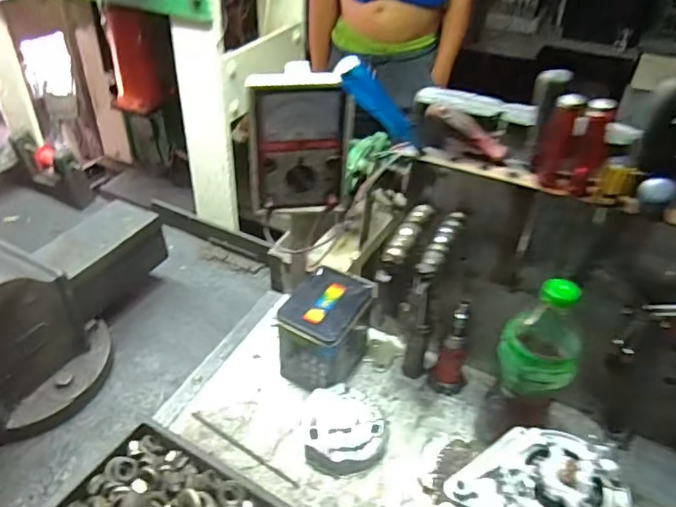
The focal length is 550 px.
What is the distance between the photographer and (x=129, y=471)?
59.4 cm

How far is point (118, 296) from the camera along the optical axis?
0.884 meters

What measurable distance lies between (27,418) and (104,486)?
0.236m

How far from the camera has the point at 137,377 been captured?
83.0 centimetres

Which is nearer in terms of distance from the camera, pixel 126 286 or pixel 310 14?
pixel 126 286

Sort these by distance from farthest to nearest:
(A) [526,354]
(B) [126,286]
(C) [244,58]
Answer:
(C) [244,58] → (B) [126,286] → (A) [526,354]

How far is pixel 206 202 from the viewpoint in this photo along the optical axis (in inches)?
46.38

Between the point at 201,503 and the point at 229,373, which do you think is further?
the point at 229,373

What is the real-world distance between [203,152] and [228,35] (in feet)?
1.193

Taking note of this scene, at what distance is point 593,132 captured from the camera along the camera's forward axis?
51.5 cm

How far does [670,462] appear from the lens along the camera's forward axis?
70.2cm

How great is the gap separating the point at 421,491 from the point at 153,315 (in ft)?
1.735

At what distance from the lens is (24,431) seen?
73.4 cm

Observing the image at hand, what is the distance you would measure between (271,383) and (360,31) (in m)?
1.264

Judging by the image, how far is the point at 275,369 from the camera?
2.677 feet

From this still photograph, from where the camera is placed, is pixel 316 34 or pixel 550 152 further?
pixel 316 34

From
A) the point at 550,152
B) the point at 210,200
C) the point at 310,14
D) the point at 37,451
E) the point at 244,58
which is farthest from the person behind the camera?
the point at 310,14

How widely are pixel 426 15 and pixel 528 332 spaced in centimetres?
138.4

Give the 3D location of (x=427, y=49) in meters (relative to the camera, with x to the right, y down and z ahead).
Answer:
(0.282, -0.650, 1.775)

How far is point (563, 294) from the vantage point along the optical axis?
569 millimetres

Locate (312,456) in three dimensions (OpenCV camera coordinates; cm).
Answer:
(-3.5, 26.2, 70.7)

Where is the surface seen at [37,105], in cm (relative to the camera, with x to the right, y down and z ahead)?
(-143.1, -70.5, 248.0)

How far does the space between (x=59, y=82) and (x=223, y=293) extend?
2031mm
